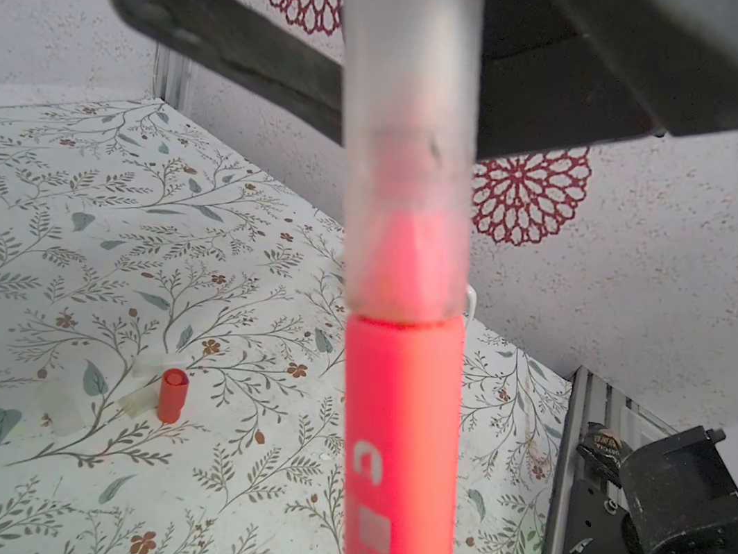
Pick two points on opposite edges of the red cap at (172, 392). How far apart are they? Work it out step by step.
True span ≈ 4.0 cm
Edge pixels: (166, 423), (177, 369)
Span in the image = √((177 − 166)² + (423 − 369)²) = 55 px
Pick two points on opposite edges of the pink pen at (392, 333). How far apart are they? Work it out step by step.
True span ≈ 1.4 cm
Edge pixels: (346, 333), (462, 333)
Span in the image = 462 − 346 = 116 px
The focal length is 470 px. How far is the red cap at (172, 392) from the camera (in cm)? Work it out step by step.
Distance from the camera = focal length × true span ÷ span in the image = 470 × 4.0 ÷ 55 = 34.2 cm
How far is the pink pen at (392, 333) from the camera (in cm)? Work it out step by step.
Distance from the camera = focal length × true span ÷ span in the image = 470 × 1.4 ÷ 116 = 5.7 cm
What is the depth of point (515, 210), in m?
0.60
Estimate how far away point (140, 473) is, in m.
0.30
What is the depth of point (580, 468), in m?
0.48
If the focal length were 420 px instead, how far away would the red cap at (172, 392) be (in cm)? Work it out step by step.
Distance from the camera = focal length × true span ÷ span in the image = 420 × 4.0 ÷ 55 = 30.5 cm
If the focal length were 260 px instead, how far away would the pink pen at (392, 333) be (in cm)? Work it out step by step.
Distance from the camera = focal length × true span ÷ span in the image = 260 × 1.4 ÷ 116 = 3.1 cm
